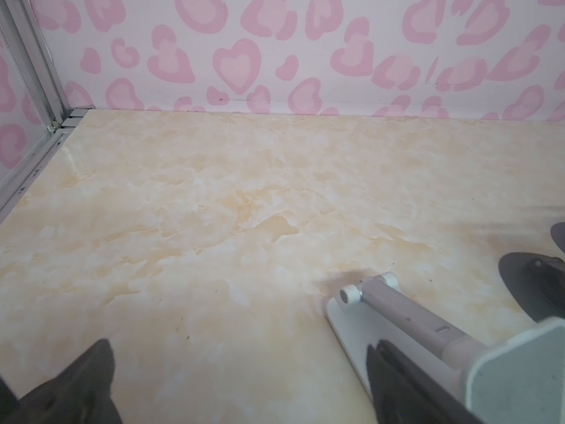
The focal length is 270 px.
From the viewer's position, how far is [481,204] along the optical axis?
1.108 feet

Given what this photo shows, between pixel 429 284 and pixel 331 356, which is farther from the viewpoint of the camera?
pixel 429 284

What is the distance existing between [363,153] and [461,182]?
115 millimetres

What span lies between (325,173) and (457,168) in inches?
6.92

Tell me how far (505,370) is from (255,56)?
0.410m

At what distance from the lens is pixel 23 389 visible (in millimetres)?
147

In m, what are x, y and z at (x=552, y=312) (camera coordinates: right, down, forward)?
(0.209, 0.073, 0.253)

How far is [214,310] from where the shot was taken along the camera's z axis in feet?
0.665

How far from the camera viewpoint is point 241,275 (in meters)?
0.227

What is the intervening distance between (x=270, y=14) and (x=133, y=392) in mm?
423

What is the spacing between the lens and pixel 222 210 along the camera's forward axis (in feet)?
0.889

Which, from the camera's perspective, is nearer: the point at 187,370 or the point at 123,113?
the point at 187,370

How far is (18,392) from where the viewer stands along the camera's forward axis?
0.145m

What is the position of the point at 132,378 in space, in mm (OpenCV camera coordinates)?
(-97, 100, 164)

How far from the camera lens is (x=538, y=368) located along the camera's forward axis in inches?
5.45

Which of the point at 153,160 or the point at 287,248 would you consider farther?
the point at 153,160

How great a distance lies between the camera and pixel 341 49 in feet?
1.358

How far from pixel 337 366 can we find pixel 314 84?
1.249 ft

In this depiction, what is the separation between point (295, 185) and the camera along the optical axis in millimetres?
315

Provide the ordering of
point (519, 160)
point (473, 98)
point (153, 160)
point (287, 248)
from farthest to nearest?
point (473, 98) > point (519, 160) > point (153, 160) > point (287, 248)

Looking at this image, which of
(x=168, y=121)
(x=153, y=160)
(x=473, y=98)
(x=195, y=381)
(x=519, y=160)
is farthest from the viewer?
(x=473, y=98)

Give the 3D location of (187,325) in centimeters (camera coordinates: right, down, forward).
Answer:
(-7.1, 7.7, 19.2)

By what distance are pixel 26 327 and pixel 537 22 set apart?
69.0 centimetres
